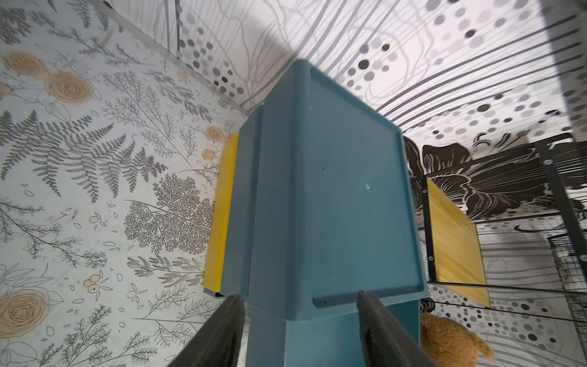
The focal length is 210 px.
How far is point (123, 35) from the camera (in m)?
0.31
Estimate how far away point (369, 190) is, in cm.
21.9
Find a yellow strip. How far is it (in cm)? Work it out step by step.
Position in the image: (212, 276)
Endpoints: (211, 290), (229, 140)
Apparent span = √((229 − 211)² + (290 − 140)²) = 151 px
Actual span ≈ 19.9 cm
Depth = focal length × actual span ÷ apparent span = 210 × 19.9 ÷ 151 = 27.7 cm
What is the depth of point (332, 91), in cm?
21.7
